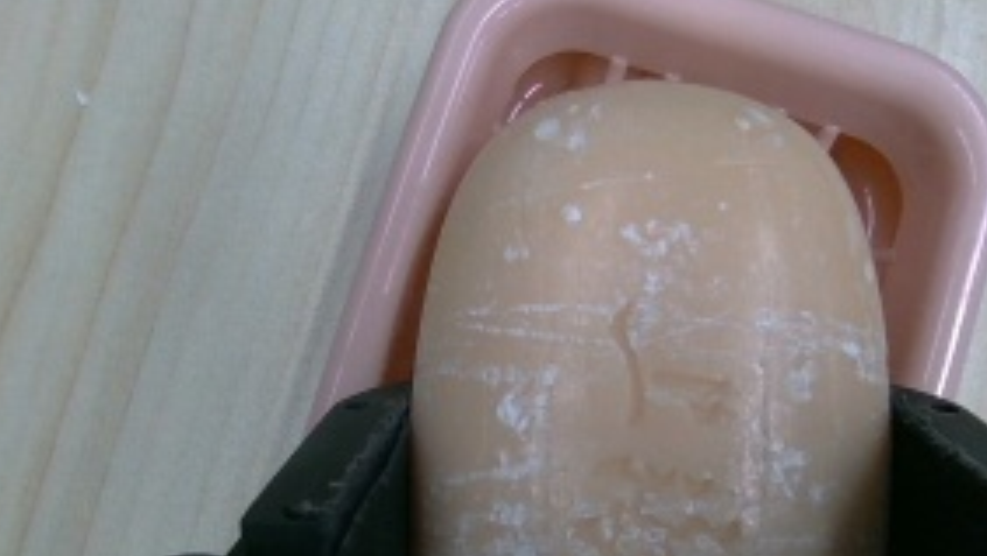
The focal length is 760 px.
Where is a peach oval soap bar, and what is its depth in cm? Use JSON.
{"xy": [652, 379], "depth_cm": 7.4}
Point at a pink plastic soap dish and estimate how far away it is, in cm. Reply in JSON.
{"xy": [554, 29], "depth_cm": 11.4}
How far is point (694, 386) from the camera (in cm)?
7.4
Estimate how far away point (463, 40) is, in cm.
11.0
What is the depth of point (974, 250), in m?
0.110
